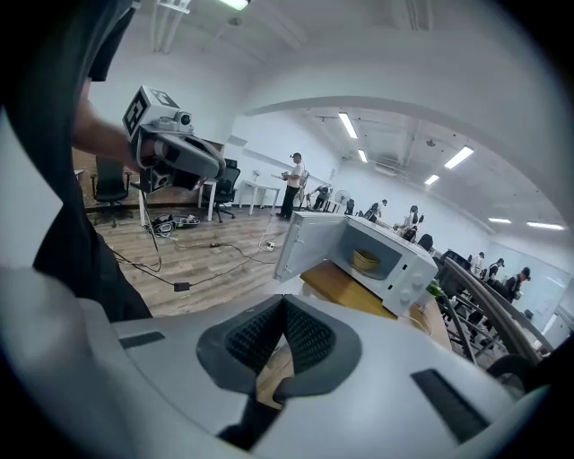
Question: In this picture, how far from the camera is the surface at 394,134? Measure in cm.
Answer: 271.7 centimeters.

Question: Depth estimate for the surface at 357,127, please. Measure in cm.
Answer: 321.8 centimeters.

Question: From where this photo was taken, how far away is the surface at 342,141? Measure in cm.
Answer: 444.6 centimeters.

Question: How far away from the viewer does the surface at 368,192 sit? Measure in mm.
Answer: 5162 millimeters.

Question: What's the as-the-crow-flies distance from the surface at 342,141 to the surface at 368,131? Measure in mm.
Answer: 1378 millimeters.

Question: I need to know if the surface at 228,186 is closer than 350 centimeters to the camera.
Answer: Yes.

